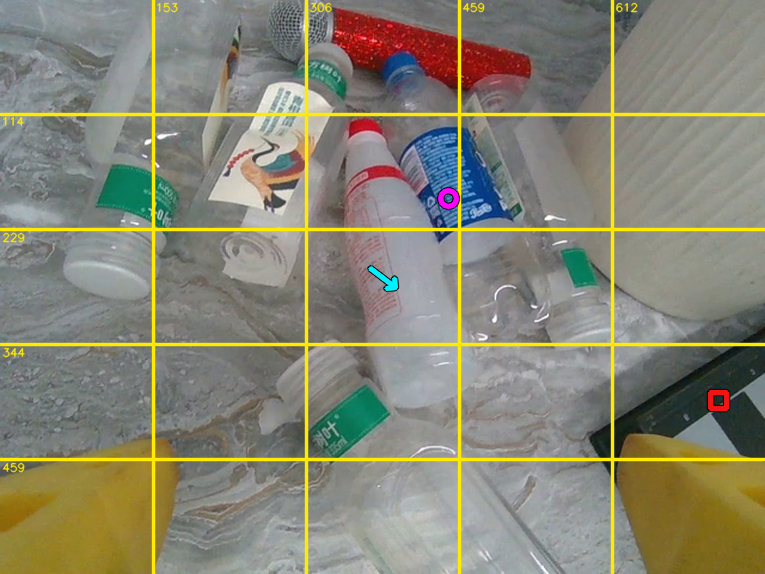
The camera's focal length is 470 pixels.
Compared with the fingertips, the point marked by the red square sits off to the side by 21 centimetres right.
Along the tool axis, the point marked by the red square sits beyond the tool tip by 17 centimetres.
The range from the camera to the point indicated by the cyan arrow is 24 centimetres.
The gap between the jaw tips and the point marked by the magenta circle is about 22 centimetres.
